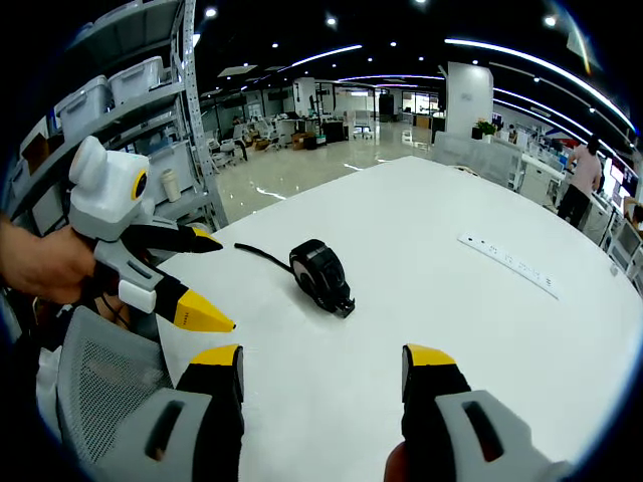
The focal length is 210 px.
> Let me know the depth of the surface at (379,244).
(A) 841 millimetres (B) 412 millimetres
(B) 412 millimetres
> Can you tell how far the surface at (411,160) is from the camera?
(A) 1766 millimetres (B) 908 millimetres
(B) 908 millimetres
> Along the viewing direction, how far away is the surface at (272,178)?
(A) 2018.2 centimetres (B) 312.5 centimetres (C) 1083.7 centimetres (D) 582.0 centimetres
(B) 312.5 centimetres
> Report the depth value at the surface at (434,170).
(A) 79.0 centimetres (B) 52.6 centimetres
(A) 79.0 centimetres
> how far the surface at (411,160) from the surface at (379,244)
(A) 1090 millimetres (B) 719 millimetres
(B) 719 millimetres
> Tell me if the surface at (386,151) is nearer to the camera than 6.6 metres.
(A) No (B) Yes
(B) Yes
